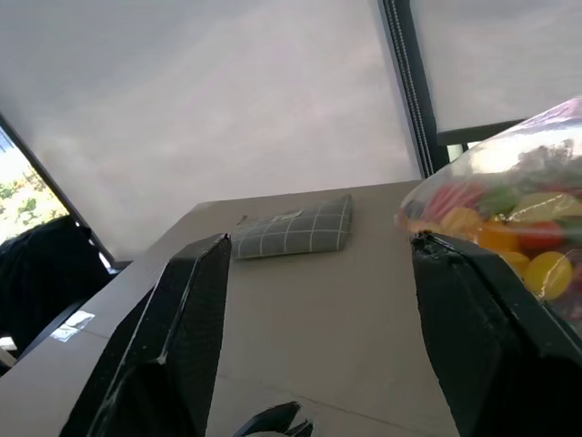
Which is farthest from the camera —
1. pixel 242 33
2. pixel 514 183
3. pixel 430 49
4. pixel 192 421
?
pixel 242 33

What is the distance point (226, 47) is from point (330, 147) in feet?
1.07

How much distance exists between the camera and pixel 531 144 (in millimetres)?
356

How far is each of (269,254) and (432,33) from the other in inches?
18.09

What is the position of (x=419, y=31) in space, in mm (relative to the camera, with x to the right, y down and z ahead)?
(227, -317, 609)

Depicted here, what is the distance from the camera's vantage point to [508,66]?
1.872 ft

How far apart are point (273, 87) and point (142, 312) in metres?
0.81

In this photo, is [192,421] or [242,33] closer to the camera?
[192,421]

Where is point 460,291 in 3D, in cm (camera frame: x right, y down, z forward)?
(3.4, 1.5, 7.1)

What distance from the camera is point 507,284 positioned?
0.07 m

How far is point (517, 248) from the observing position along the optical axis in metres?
0.29

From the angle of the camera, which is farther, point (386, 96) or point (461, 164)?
point (386, 96)

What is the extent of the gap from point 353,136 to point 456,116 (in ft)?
0.70

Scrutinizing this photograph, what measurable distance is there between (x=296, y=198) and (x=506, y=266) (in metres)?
0.62

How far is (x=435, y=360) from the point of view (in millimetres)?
83

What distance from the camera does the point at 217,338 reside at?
8.3cm

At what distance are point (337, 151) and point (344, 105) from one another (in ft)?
0.35

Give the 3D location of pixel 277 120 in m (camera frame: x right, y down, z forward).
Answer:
(-0.022, -0.230, 0.860)

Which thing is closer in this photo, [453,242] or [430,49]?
[453,242]

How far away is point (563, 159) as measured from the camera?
33.8 cm

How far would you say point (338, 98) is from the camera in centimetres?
76.5

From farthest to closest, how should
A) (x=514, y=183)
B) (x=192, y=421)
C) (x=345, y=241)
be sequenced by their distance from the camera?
(x=345, y=241) > (x=514, y=183) > (x=192, y=421)

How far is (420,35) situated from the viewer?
0.61 meters
